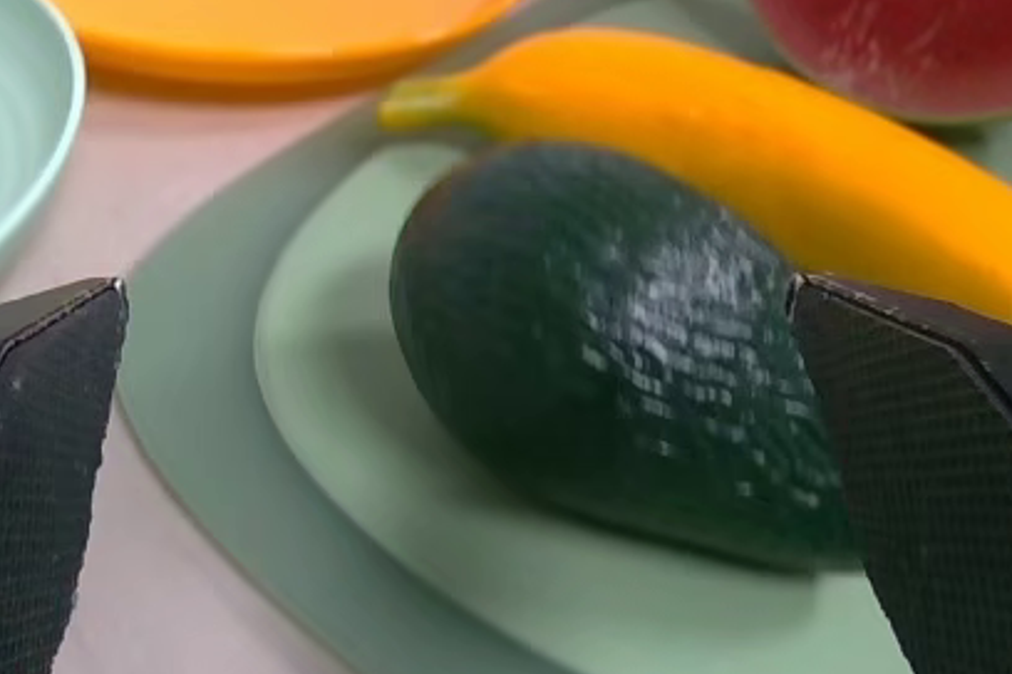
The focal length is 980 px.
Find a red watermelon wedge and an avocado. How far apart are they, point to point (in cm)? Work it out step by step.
Red watermelon wedge: pixel (943, 16), depth ≈ 25.8 cm
Avocado: pixel (596, 330), depth ≈ 13.0 cm
Difference across the image ≈ 14.1 cm
Depth difference = 25.8 − 13.0 = 12.8 cm
Distance = √(difference across the image² + depth difference²) = √(14.1² + 12.8²) = 19.0 cm
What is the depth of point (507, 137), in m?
0.231
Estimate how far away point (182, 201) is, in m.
0.221
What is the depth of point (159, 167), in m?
0.233
